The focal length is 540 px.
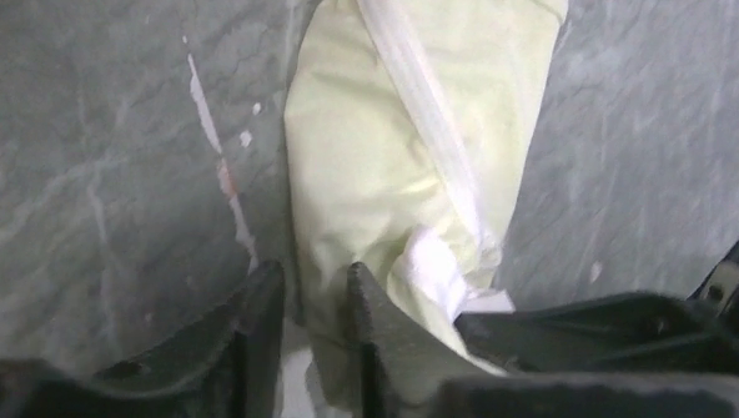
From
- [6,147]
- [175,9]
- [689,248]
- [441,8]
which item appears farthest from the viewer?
[689,248]

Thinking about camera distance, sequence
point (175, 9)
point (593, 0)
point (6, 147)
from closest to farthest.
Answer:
point (6, 147)
point (175, 9)
point (593, 0)

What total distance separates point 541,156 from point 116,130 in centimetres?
17.4

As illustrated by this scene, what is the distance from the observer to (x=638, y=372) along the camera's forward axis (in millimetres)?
167

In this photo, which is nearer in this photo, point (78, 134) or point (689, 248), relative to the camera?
point (78, 134)

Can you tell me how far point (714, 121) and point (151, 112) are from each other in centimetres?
36.6

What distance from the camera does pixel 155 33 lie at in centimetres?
12.5

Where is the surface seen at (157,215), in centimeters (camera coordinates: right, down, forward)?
(-5.2, 0.2, 12.9)

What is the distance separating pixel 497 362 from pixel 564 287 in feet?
0.357

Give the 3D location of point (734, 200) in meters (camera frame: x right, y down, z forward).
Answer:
(0.262, -0.006, 0.401)

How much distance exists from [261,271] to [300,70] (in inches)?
2.31

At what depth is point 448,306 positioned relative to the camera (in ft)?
0.532

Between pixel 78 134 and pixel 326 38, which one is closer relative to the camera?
pixel 78 134

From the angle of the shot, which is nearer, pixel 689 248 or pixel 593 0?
pixel 593 0

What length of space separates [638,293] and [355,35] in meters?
0.130

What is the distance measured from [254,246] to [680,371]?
0.444 feet

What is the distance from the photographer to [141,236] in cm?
12.7

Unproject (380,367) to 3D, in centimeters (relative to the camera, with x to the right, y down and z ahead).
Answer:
(0.1, 2.3, 7.7)

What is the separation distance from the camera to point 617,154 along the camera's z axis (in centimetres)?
27.8

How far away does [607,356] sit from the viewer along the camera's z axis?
17.1cm

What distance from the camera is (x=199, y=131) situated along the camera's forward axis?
134 mm

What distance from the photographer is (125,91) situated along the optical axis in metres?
0.121

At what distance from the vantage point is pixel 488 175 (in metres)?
0.183
